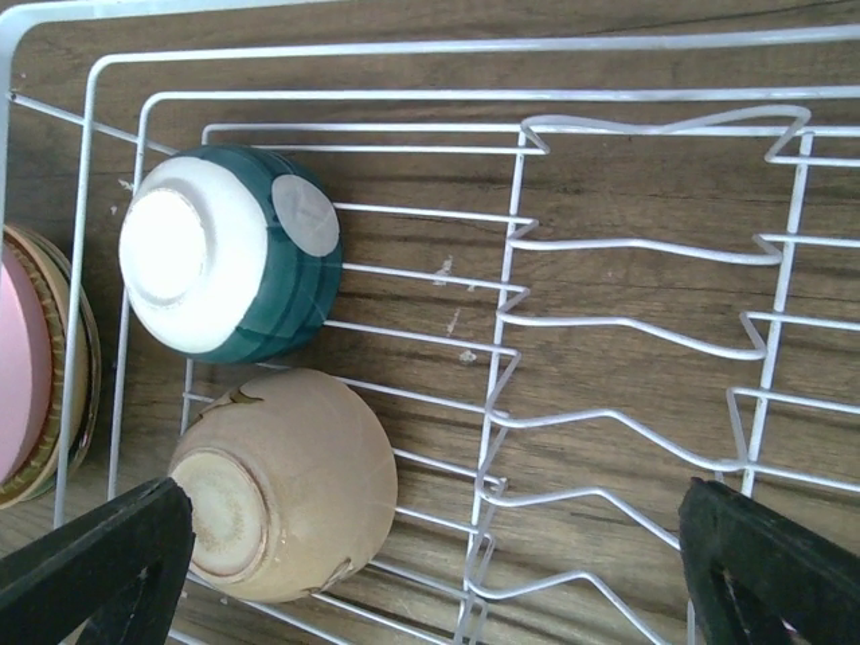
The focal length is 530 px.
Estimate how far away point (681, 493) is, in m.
0.24
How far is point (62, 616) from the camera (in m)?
0.06
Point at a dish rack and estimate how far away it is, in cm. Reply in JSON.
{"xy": [789, 131], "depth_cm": 18.8}
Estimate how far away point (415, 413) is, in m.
0.28
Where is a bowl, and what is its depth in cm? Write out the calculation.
Location: (231, 251)
Endpoints: (120, 253), (341, 253)
Size in the image = 341 - 120 = 221 px
Actual size ~ 10.3 cm
Distance from the camera = focal length * actual size / size in the image = 530 * 10.3 / 221 = 24.7 cm
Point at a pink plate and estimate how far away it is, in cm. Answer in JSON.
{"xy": [24, 343], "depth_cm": 29.7}
